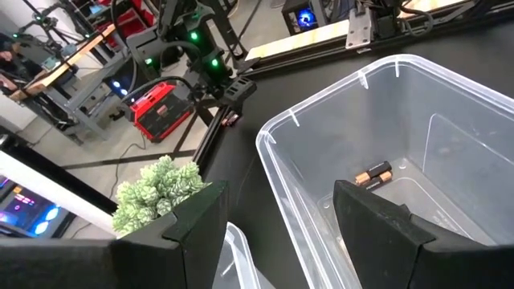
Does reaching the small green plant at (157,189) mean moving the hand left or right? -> Left
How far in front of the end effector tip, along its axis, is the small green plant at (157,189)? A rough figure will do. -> 21 centimetres
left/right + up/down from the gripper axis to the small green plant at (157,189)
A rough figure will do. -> Left 15 centimetres, then down 12 centimetres
